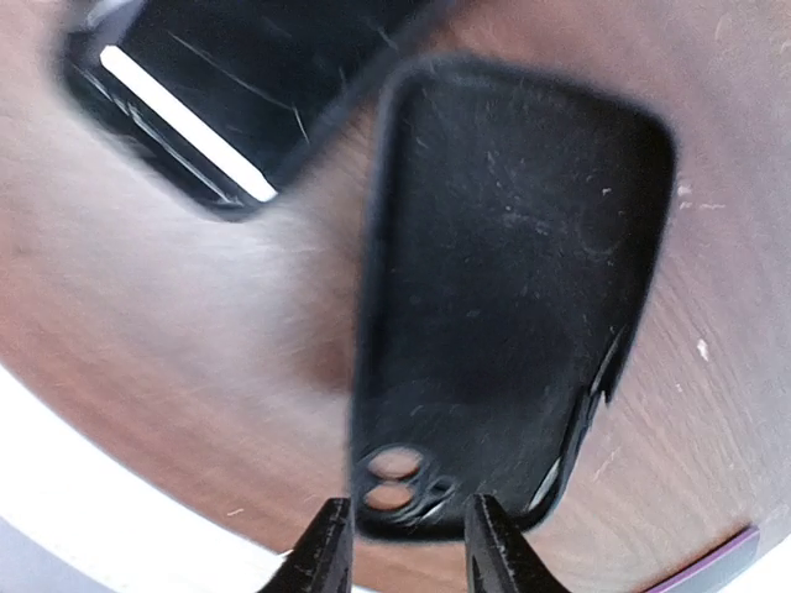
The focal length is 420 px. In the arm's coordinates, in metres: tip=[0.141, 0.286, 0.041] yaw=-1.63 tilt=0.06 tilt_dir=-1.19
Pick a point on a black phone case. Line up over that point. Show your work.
Black phone case: at (523, 185)
Going straight down, the gripper lands at: (401, 428)
Gap right in the image ≈ 0.032 m
Gap up in the image ≈ 0.072 m
Image right, in the arm's axes = (cos(yaw), sin(yaw)) = (cos(-1.63), sin(-1.63)) = (-0.059, -0.998)
Image up, in the arm's axes = (-sin(yaw), cos(yaw)) = (0.998, -0.059)
Move = gap right × image right + gap up × image up = 0.032 × (-0.059, -0.998) + 0.072 × (0.998, -0.059) = (0.070, -0.036) m
Goal = tip + move = (0.141, 0.286) + (0.070, -0.036) = (0.211, 0.250) m
Length of the move = √(0.070² + (-0.036)²) = 0.079 m
Already lined up (within 0.02 m)? 0.079 ≥ 0.02, so no
